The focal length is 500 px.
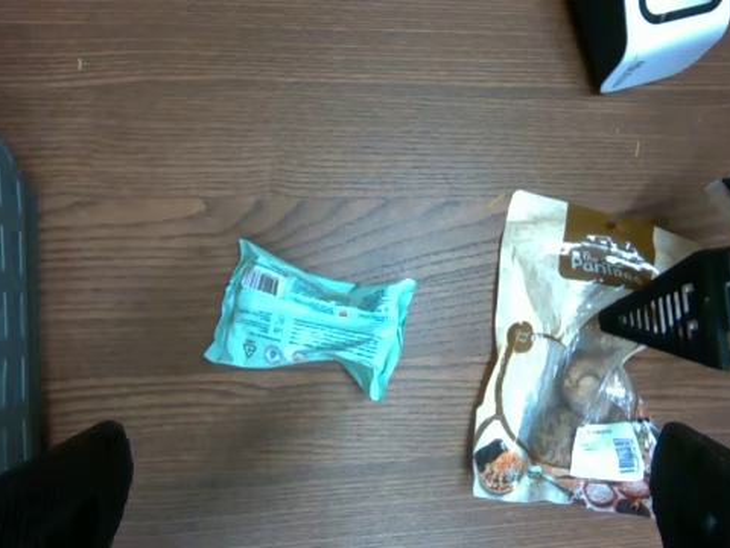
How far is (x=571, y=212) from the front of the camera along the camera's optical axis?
387mm

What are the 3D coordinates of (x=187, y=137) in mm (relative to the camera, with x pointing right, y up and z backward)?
(-126, 97, -358)

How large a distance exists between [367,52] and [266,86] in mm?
81

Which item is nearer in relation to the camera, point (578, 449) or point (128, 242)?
point (128, 242)

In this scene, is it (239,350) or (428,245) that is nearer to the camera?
(239,350)

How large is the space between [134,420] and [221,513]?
8.7cm

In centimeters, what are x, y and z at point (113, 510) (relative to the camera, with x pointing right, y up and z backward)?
(-4.6, -4.3, -9.1)

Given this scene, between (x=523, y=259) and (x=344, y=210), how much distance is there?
14.3cm

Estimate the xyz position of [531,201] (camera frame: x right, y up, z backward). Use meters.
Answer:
(0.131, 0.057, -0.384)

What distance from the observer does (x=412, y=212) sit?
14.66 inches

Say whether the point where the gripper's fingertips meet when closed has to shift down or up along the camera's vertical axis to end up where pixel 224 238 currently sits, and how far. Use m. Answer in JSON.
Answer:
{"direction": "up", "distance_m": 0.059}

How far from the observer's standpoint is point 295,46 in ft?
1.221

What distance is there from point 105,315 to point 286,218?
139mm

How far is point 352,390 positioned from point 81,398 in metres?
0.182

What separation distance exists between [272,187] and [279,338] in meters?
0.112

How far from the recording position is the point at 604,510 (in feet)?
1.210

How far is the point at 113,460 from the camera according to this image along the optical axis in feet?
0.298

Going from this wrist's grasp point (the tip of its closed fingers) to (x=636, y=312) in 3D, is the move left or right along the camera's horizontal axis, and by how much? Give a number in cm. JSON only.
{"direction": "right", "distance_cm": 17.4}

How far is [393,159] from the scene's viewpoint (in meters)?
0.374

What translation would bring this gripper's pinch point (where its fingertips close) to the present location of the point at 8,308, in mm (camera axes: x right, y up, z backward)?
(-202, 15, -186)

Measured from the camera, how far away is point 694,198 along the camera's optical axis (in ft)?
1.319

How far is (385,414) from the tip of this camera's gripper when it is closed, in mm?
272

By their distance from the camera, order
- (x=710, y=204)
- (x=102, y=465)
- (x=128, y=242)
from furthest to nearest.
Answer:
(x=710, y=204), (x=128, y=242), (x=102, y=465)

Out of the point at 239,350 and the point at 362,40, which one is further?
the point at 362,40

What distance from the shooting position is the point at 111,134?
1.153ft

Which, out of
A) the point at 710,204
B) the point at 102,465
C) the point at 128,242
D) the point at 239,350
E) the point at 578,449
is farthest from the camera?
the point at 710,204

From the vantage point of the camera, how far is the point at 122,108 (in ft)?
1.161
